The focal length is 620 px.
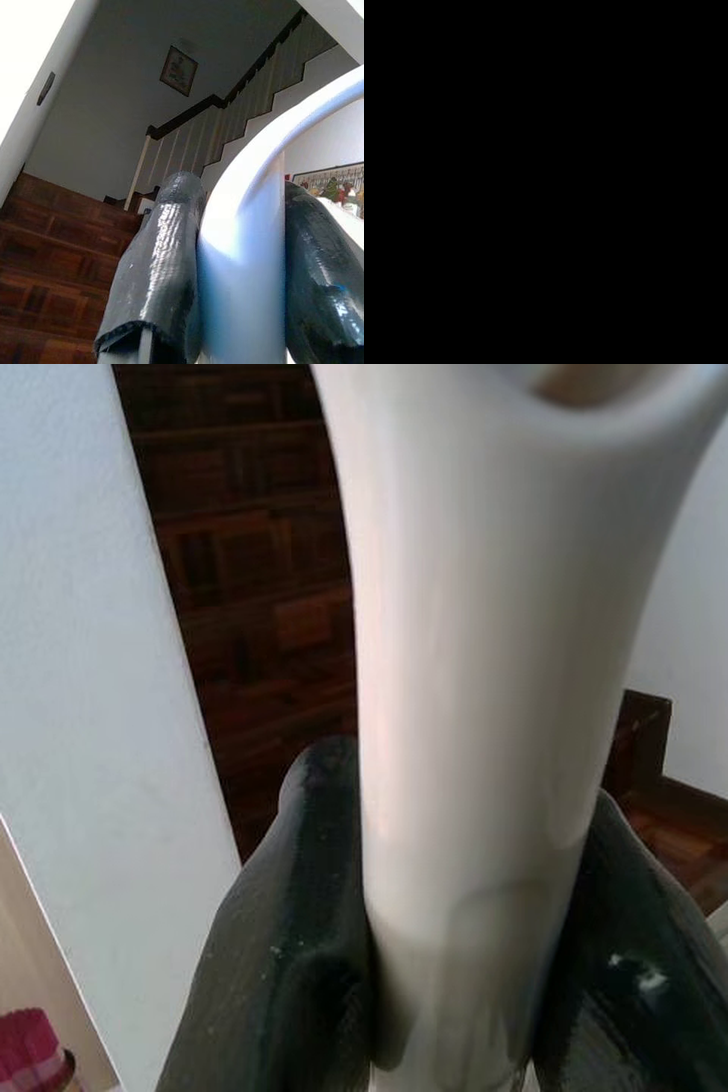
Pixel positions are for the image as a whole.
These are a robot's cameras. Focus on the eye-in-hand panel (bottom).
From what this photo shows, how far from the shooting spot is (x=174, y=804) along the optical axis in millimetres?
485

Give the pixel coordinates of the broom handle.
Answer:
(465, 666)

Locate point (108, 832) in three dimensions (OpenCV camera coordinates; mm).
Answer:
(-188, 77, 466)

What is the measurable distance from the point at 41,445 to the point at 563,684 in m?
0.413

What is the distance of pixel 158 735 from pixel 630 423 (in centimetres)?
44.6

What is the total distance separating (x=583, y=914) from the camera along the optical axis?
59 millimetres

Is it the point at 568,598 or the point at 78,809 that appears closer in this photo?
the point at 568,598

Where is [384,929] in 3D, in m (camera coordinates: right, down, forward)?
(0.002, 0.020, 0.061)

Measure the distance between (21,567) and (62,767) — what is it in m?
0.134

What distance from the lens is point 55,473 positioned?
384mm

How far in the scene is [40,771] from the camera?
0.430 m

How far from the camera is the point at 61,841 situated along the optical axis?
0.451 m

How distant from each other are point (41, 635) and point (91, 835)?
0.147 meters

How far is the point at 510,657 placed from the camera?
0.060 meters

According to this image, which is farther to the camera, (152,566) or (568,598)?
(152,566)

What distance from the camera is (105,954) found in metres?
0.493

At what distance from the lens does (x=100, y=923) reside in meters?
0.484

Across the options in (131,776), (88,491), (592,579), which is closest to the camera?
(592,579)
